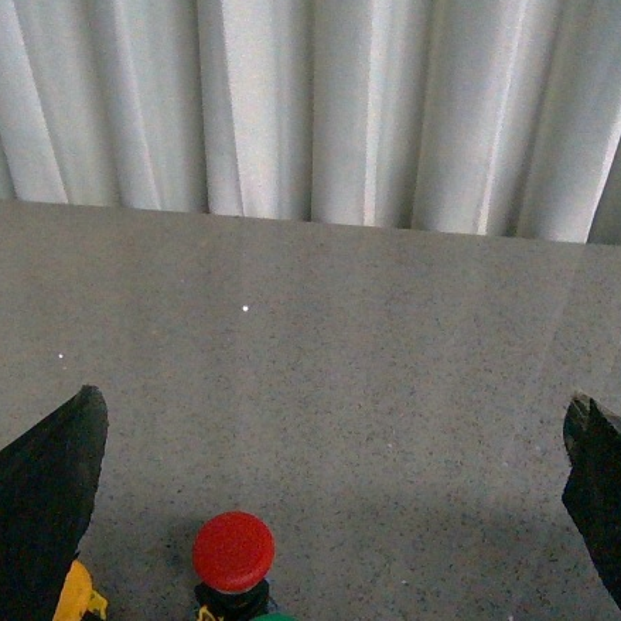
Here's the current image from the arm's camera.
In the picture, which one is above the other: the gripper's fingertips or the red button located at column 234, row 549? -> the gripper's fingertips
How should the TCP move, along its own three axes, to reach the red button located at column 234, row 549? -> left: 30 mm / down: 162 mm / forward: 86 mm
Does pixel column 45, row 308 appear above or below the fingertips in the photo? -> above
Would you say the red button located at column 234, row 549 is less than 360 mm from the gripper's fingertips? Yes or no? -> yes
